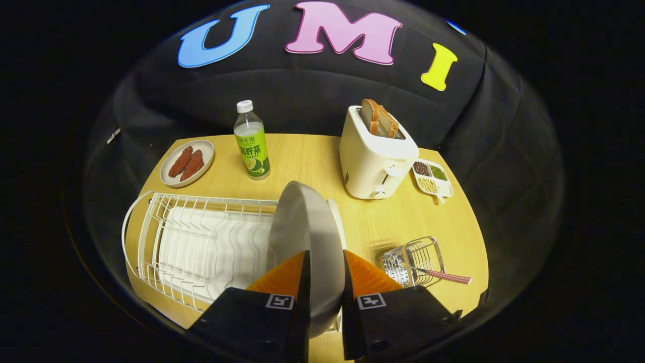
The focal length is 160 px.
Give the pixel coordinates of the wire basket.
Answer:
(413, 262)

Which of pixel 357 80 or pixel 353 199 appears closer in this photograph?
pixel 353 199

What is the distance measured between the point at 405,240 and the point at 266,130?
0.566 metres

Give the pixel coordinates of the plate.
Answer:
[305,237]

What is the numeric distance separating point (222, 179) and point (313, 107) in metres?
0.369

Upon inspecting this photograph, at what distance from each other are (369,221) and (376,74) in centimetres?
50.7

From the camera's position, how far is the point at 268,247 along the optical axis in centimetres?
25.6

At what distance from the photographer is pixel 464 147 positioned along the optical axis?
0.634m

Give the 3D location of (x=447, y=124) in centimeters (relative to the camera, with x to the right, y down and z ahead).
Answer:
(61.7, -36.9, 61.3)

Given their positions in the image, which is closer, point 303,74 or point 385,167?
point 385,167

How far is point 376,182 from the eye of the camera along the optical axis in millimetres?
314

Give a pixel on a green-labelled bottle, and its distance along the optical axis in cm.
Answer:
(252,143), 28.1 cm

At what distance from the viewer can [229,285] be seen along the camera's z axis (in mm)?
202

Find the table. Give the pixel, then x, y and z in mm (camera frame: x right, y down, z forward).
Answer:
(312,156), at (-38, -98, 442)

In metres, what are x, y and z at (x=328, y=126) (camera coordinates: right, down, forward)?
(0.008, -0.250, 0.548)

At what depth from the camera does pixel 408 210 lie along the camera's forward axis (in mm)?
365

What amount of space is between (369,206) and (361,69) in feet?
1.533

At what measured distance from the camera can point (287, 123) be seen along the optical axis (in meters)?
0.513

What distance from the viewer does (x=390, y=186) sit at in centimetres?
33.3

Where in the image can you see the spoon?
(448,276)

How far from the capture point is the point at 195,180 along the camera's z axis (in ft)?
1.102

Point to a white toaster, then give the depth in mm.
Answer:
(375, 159), 268 mm

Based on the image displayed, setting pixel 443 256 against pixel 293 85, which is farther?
pixel 293 85
